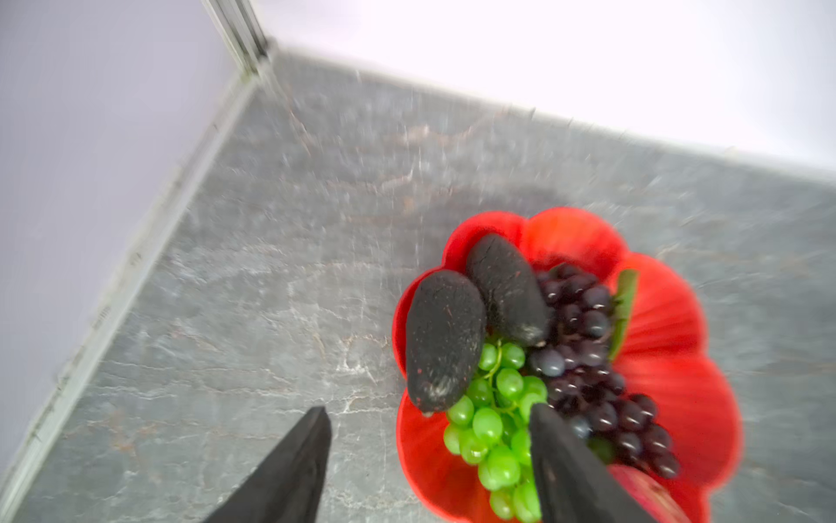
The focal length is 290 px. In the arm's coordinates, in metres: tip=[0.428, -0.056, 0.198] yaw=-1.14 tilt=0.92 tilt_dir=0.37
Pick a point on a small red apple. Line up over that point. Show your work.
Small red apple: pixel (647, 494)
Going straight down, the gripper lands at: (405, 418)
Gap right in the picture ≈ 0.147 m
Gap up in the picture ≈ -0.040 m
Picture right, in the arm's axes = (cos(yaw), sin(yaw)) = (cos(-1.14), sin(-1.14)) = (0.418, -0.909)
Picture up, in the arm's axes = (-sin(yaw), cos(yaw)) = (0.909, 0.418)
Move = gap right * picture right + gap up * picture up = 0.147 * (0.418, -0.909) + (-0.040) * (0.909, 0.418) = (0.025, -0.150) m
Target = tip + move = (0.428, -0.056) + (0.025, -0.150) = (0.453, -0.206) m
Distance to move = sqrt(0.025^2 + (-0.150)^2) = 0.152 m
Lined up before the move (within 0.02 m)? 0.152 >= 0.02, so no
